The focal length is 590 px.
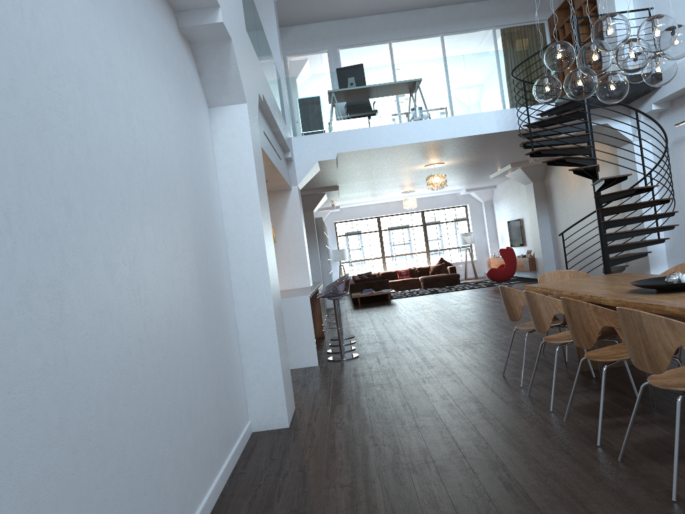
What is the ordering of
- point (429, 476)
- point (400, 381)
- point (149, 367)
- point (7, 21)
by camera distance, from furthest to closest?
1. point (400, 381)
2. point (429, 476)
3. point (149, 367)
4. point (7, 21)

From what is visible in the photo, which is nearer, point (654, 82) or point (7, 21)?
point (7, 21)

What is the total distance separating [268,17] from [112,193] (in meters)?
8.32

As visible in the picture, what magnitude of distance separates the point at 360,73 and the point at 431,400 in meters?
6.57

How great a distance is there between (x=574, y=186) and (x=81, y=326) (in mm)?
12882

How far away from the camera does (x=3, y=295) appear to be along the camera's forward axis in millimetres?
1532

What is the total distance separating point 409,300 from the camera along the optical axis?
14.7m

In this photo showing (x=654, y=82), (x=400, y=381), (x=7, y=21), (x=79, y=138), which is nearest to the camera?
(x=7, y=21)

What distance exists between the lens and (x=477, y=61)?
9872mm

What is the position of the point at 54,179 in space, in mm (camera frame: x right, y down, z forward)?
(-922, -247, 1899)

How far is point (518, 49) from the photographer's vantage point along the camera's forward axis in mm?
9868

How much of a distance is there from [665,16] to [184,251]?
334 cm

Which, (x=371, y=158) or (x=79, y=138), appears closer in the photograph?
(x=79, y=138)

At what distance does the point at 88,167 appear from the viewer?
85.8 inches

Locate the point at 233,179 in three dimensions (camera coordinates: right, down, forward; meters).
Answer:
(-0.85, -0.60, 4.61)

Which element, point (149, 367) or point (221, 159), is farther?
point (221, 159)

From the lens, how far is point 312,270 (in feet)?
49.2

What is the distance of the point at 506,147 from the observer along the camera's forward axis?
457 inches

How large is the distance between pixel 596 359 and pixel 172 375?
245 cm

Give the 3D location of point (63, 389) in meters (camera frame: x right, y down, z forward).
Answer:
(-0.84, 0.40, 1.78)

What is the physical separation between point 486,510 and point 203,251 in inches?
88.5

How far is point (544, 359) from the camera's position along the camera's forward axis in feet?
19.3

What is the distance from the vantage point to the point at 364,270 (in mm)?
20886
